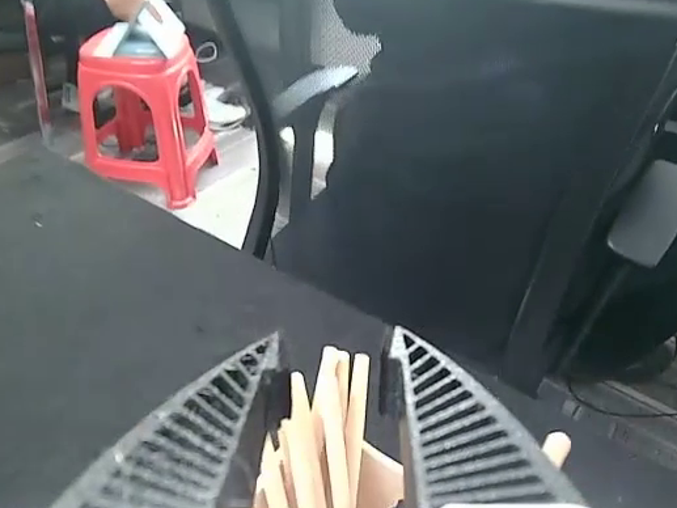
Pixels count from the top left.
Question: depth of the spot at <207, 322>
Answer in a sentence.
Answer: In this image, the depth of the spot at <207, 322> is roughly 16.9 inches.

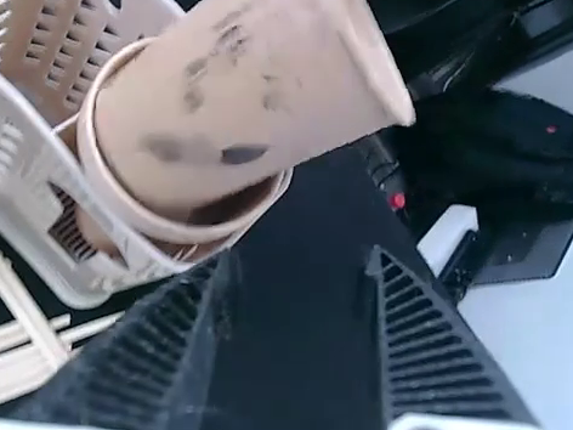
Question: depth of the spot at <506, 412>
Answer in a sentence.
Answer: In this image, the depth of the spot at <506, 412> is roughly 3.4 inches.

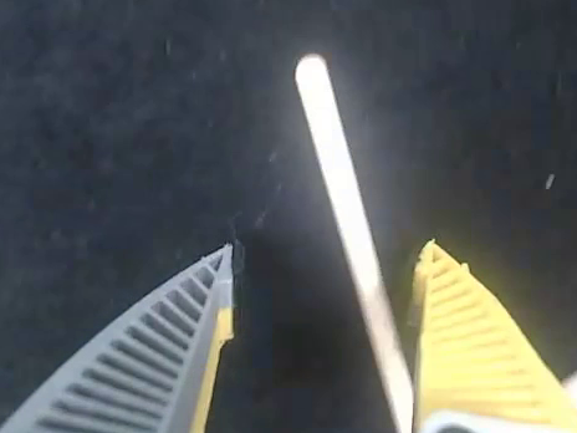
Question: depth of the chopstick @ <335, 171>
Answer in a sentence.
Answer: In this image, the depth of the chopstick @ <335, 171> is roughly 4.6 inches.

